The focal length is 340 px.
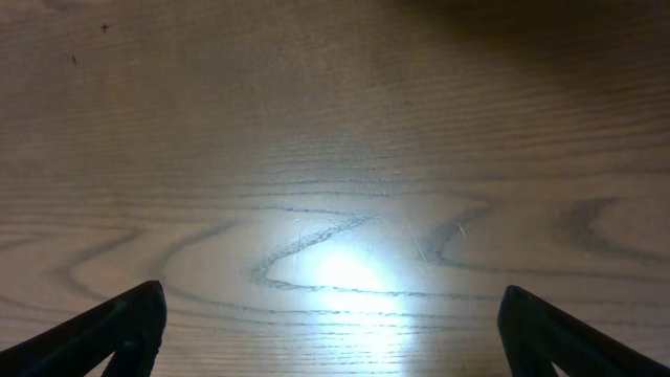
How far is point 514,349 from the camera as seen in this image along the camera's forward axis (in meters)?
0.088

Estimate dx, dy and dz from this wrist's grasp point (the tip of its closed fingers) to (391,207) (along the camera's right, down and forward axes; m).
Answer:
(0.044, -0.019, 0.155)

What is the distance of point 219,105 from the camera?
255mm

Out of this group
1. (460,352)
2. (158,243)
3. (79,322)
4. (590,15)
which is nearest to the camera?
(79,322)

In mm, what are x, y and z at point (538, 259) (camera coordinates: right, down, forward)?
(147, 51, 239)

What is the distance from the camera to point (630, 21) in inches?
7.97

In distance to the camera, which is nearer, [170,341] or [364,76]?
[364,76]

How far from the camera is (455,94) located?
0.745ft

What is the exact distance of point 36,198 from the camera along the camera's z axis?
30.1 cm

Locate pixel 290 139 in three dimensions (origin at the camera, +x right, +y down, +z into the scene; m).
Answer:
(-0.031, -0.035, 0.252)

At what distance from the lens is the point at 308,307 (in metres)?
0.278

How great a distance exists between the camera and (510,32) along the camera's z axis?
0.703 ft

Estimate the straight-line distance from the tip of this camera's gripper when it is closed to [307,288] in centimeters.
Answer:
18.7

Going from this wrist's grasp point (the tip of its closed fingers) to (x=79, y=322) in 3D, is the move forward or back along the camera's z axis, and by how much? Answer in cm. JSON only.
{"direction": "back", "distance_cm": 2.7}

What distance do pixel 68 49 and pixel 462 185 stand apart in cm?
32.0

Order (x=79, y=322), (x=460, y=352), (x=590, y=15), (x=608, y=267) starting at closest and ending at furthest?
(x=79, y=322) < (x=590, y=15) < (x=608, y=267) < (x=460, y=352)

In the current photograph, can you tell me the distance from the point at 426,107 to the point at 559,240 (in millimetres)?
131

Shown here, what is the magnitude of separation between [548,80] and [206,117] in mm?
239

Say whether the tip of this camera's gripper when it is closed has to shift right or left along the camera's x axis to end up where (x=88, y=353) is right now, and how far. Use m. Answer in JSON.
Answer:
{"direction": "left", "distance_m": 0.048}

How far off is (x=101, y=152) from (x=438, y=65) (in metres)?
0.274

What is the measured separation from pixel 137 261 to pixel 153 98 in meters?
0.141

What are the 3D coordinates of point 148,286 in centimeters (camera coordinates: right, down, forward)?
(-4.8, 2.6, 8.8)

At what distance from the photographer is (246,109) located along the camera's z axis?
253mm

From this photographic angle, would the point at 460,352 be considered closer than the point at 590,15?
No

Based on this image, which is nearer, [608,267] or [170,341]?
[608,267]

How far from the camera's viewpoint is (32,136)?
0.288 m

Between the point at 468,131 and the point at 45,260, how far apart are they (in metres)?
0.384
